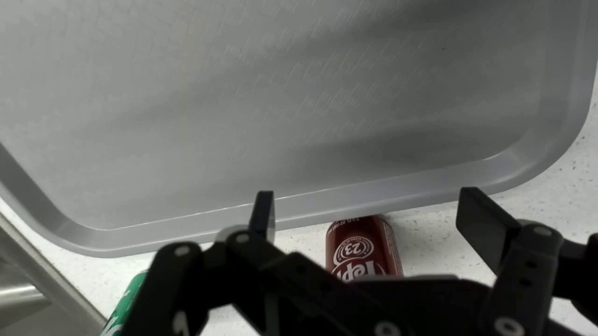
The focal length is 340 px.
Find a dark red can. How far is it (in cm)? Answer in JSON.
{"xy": [362, 253], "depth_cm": 23.7}
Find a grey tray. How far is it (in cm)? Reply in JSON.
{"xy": [358, 105], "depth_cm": 22.3}
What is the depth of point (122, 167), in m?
0.263
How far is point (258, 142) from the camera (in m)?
0.243
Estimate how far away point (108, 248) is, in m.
0.295
